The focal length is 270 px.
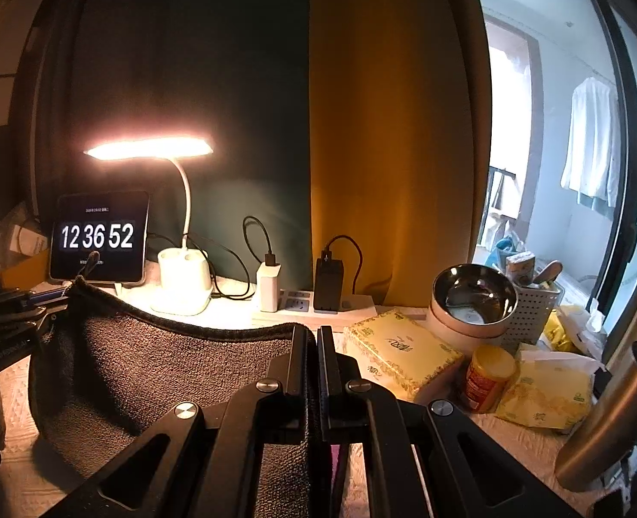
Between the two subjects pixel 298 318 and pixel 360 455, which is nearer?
pixel 360 455

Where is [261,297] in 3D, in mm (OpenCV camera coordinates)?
(-79, 52, 358)

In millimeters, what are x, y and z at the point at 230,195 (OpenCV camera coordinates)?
(-139, -101, 395)

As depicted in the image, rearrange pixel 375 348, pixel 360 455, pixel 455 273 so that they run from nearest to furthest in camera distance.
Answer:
1. pixel 360 455
2. pixel 375 348
3. pixel 455 273

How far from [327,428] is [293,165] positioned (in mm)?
365

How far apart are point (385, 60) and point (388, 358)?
375mm

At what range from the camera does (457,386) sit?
0.258 metres

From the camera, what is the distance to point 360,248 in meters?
0.407

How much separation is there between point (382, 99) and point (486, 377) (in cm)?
36.3

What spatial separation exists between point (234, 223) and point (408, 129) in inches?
11.74

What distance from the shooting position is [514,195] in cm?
167.3

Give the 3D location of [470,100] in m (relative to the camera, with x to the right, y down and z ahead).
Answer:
(0.211, -0.220, 0.274)

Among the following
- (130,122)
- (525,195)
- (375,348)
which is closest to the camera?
(375,348)

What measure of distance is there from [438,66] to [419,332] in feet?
1.137

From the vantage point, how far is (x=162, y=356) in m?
0.136

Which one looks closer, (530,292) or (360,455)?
(360,455)

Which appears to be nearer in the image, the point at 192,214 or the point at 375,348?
the point at 375,348

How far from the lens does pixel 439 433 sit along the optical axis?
5.4 centimetres

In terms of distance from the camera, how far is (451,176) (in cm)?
32.0

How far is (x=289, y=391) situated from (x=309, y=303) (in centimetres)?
32.6

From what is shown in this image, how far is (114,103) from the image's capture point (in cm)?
35.5

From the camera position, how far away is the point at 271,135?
0.357 m

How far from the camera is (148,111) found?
0.364 meters
